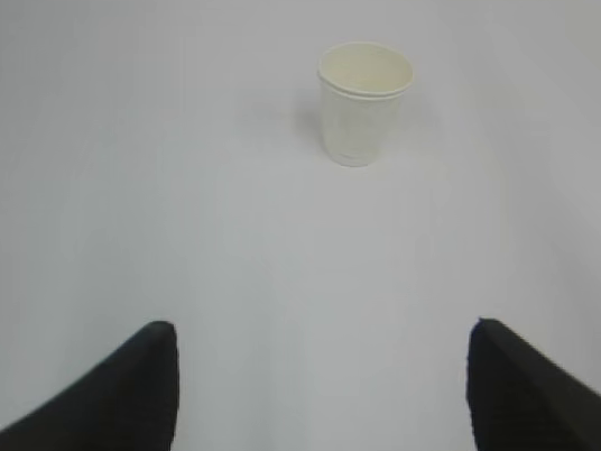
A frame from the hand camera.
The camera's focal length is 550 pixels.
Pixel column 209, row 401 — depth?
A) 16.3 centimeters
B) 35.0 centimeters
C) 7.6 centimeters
B)

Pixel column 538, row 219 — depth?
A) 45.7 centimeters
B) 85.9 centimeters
A)

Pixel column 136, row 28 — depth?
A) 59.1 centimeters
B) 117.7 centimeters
A)

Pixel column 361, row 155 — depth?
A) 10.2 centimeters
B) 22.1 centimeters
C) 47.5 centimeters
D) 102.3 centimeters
C)

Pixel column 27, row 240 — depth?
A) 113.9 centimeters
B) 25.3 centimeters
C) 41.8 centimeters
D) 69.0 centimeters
C)

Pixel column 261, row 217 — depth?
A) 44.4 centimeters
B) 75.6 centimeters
A)

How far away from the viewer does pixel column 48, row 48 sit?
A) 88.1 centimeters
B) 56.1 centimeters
B)

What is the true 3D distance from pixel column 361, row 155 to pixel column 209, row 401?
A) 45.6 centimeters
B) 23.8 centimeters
B)

